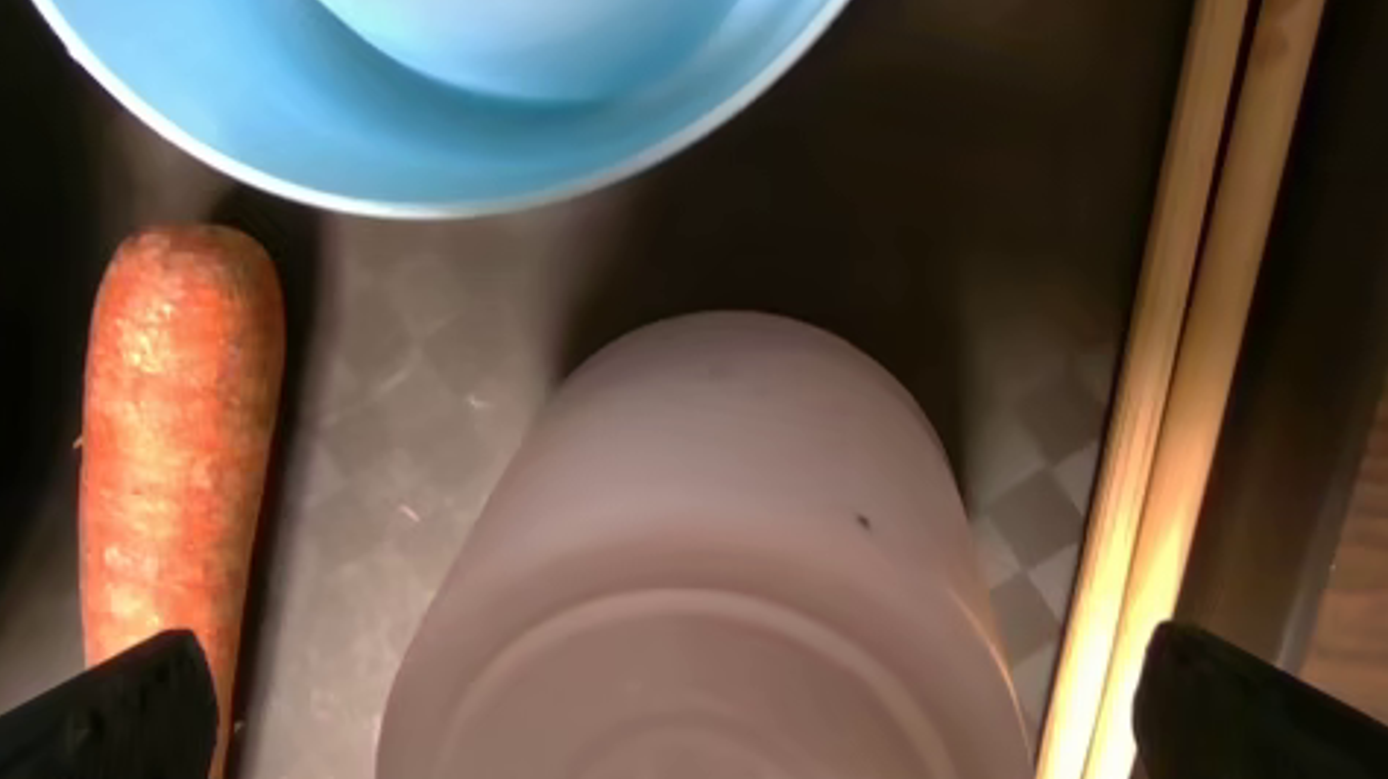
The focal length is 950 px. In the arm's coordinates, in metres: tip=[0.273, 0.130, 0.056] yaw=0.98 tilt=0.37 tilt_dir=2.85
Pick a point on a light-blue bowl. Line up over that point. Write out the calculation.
Light-blue bowl: at (188, 24)
Going straight down, the gripper lands at: (651, 711)
Gap right in the image ≈ -0.065 m
Gap up in the image ≈ 0.077 m
Image right, in the arm's axes = (cos(yaw), sin(yaw)) = (cos(0.98), sin(0.98)) = (0.557, 0.830)
Image up, in the arm's axes = (-sin(yaw), cos(yaw)) = (-0.830, 0.557)
Move = gap right × image right + gap up × image up = -0.065 × (0.557, 0.830) + 0.077 × (-0.830, 0.557) = (-0.100, -0.011) m
Target = tip + move = (0.273, 0.130) + (-0.100, -0.011) = (0.173, 0.119) m
Length of the move = √((-0.100)² + (-0.011)²) = 0.101 m
Lined up to begin with (within 0.02 m)? 0.101 ≥ 0.02, so no
